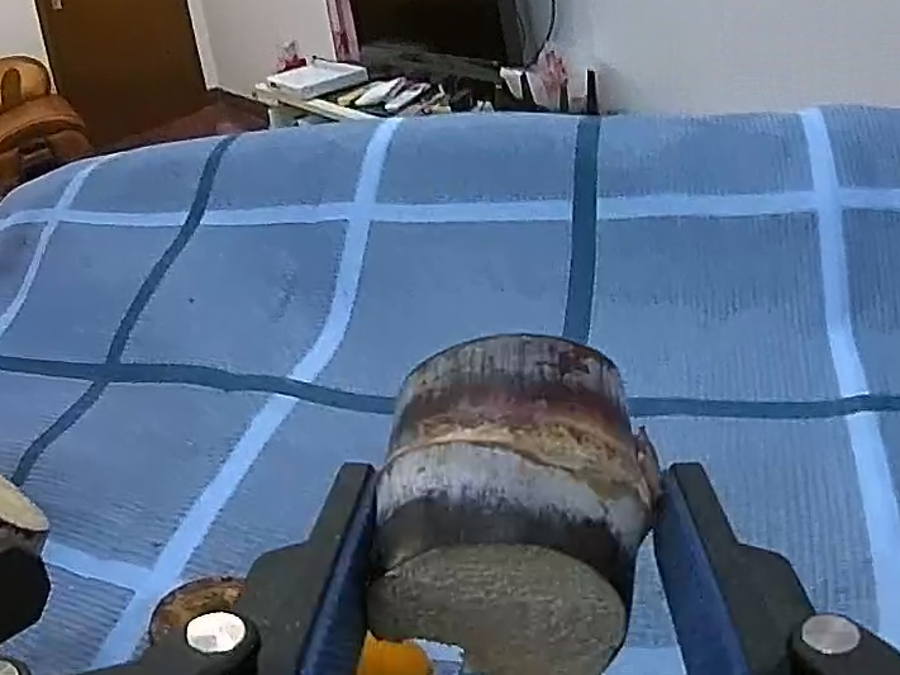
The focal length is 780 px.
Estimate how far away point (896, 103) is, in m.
1.191
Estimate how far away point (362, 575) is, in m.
0.099
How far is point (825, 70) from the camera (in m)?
1.279
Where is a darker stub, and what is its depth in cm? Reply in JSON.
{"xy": [509, 497], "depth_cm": 9.6}
